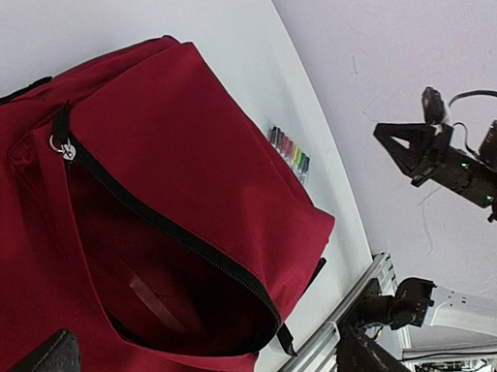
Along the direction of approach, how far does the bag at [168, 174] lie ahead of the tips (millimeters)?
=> Around 119mm forward.
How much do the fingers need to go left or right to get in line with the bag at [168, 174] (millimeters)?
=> 28mm left to line up with the bag at [168, 174].
